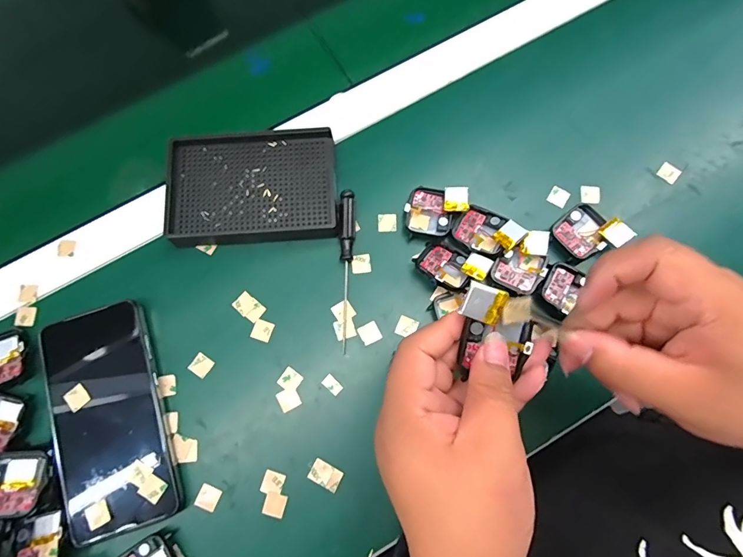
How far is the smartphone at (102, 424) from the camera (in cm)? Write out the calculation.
Opposite edges: (88, 312), (132, 530)
True size across the line of sight ≈ 16.5 cm
Size in pixels = √((132 − 88)² + (530 − 312)²) = 222 px
Focal length ≈ 420 px
Distance from the camera = focal length × true size ÷ size in pixels = 420 × 16.5 ÷ 222 = 31.2 cm
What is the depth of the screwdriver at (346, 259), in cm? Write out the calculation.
Opposite edges: (346, 189), (345, 353)
True size across the line of sight ≈ 13.2 cm
Size in pixels = √((346 − 345)² + (353 − 189)²) = 164 px
Distance from the camera = focal length × true size ÷ size in pixels = 420 × 13.2 ÷ 164 = 33.8 cm
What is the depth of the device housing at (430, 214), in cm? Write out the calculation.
Opposite edges: (428, 188), (428, 236)
True size across the line of sight ≈ 4.0 cm
Size in pixels = 236 − 188 = 48 px
Distance from the camera = focal length × true size ÷ size in pixels = 420 × 4.0 ÷ 48 = 35.0 cm
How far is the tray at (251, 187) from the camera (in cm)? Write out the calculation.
Opposite edges: (166, 193), (335, 182)
True size across the line of sight ≈ 14.4 cm
Size in pixels = √((335 − 166)² + (193 − 182)²) = 169 px
Distance from the camera = focal length × true size ÷ size in pixels = 420 × 14.4 ÷ 169 = 35.8 cm
